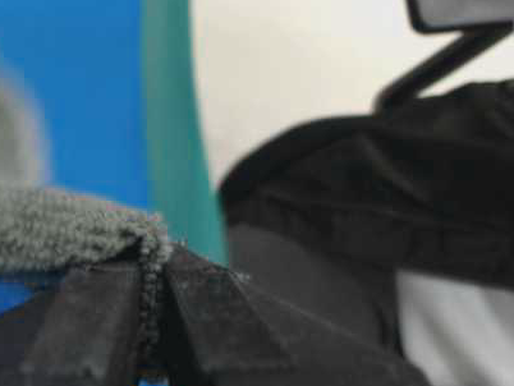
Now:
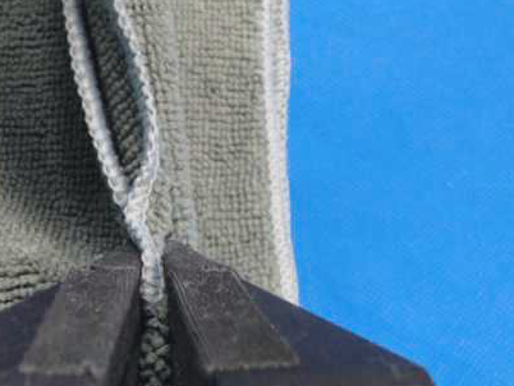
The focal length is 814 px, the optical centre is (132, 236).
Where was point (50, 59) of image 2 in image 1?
out of view
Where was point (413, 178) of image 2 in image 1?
out of view
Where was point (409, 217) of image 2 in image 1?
out of view
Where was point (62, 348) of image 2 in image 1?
on the gripper
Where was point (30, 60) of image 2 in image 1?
out of view
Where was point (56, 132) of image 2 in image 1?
out of view
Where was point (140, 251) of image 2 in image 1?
moved
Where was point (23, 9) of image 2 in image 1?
out of view
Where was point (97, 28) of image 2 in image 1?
out of view
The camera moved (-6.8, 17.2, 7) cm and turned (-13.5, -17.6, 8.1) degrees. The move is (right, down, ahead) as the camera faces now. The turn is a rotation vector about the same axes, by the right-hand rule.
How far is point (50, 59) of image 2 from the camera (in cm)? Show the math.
In image 1: out of view, so can't triangulate
Estimated depth ≈ 17.4 cm
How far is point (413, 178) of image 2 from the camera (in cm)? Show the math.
In image 1: out of view, so can't triangulate
Estimated depth ≈ 18.1 cm
